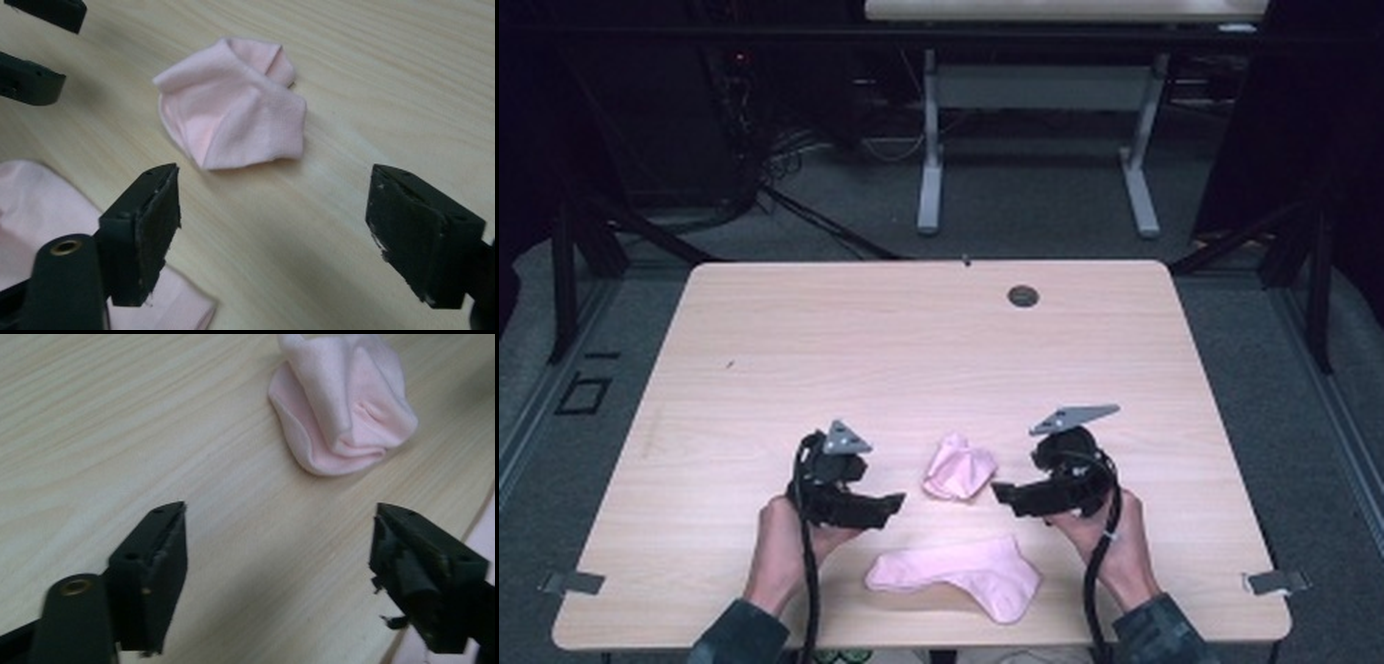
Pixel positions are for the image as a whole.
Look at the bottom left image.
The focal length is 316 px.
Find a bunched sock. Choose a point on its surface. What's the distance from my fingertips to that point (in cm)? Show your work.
Where the fingertips would meet: at (279, 529), depth ≈ 11.4 cm
Bunched sock: at (340, 403), depth ≈ 13.7 cm
Forward = object depth − fingertip depth = 13.7 − 11.4 = 2.3 cm
Right of the fingertips ≈ 2.8 cm
Down from the fingertips ≈ -5.3 cm
Straight-line distance = √(forward² + right² + down²) = √(2.3² + 2.8² + (-5.3)²) = 6.4 cm
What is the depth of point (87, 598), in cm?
6.3
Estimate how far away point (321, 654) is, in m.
0.129
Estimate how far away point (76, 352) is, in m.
0.174
